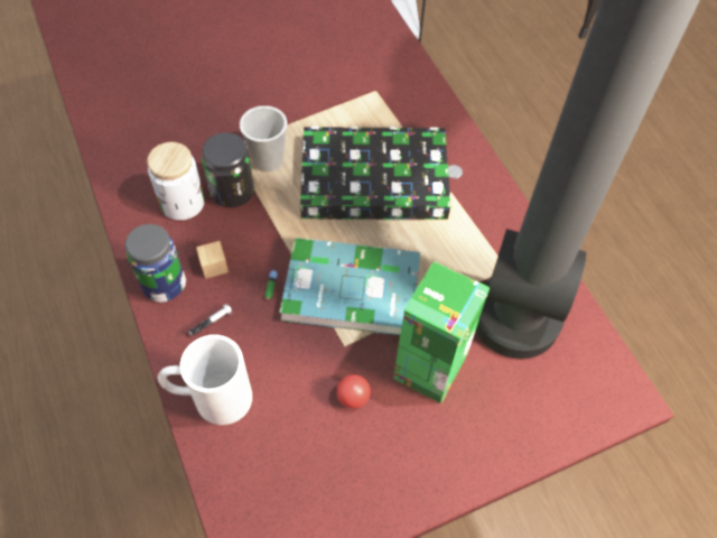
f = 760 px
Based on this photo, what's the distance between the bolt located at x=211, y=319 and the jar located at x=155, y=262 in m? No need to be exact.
~0.12 metres
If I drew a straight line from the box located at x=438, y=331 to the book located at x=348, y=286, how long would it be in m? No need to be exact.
~0.24 metres
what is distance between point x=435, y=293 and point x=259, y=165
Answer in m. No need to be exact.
~0.44 metres
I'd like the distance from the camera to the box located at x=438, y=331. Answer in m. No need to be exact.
~0.86 metres
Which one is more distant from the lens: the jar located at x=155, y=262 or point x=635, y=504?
point x=635, y=504
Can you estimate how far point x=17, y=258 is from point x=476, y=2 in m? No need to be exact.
~1.79 metres
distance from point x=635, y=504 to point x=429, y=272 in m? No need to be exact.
~1.26 metres
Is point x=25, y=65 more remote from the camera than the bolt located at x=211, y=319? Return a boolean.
true
